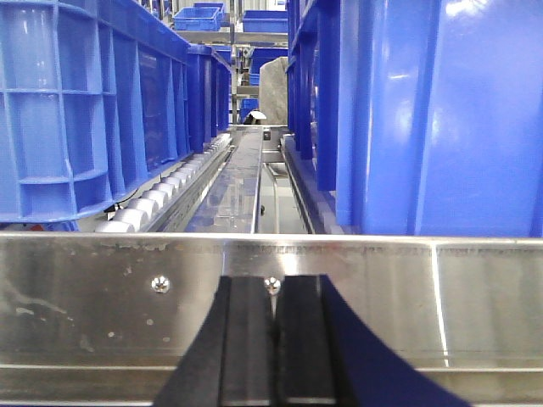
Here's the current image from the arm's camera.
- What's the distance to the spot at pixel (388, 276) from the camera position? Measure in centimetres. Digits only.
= 23.3
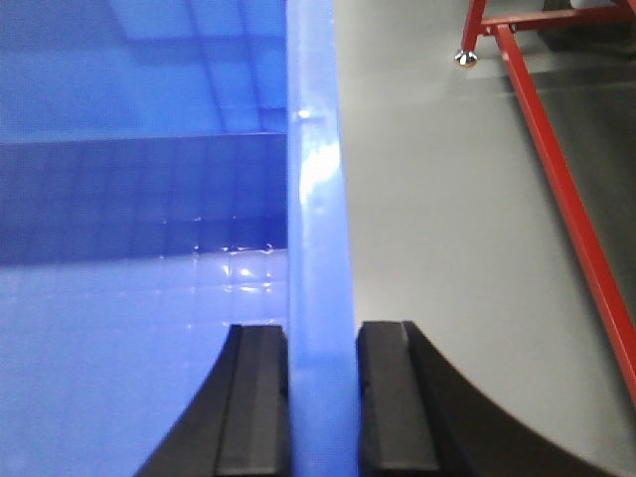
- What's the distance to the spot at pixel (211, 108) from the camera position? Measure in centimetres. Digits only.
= 28.3
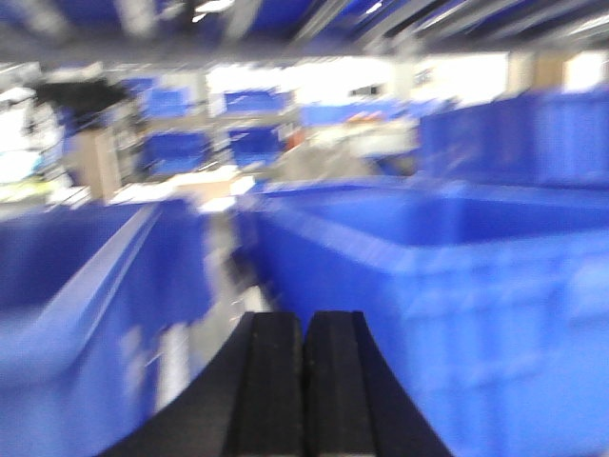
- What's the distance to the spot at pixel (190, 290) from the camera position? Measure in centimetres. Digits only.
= 63.4
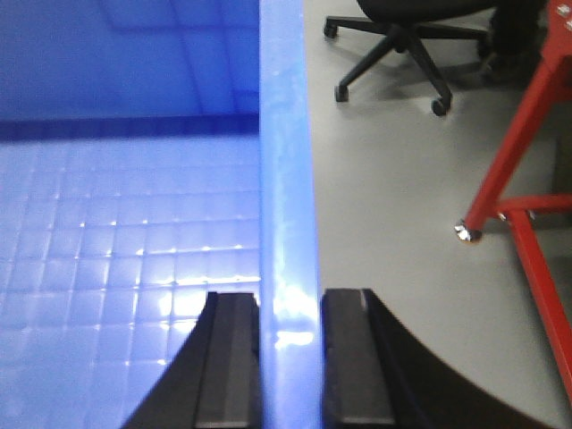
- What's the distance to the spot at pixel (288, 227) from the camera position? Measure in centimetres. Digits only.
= 12.6
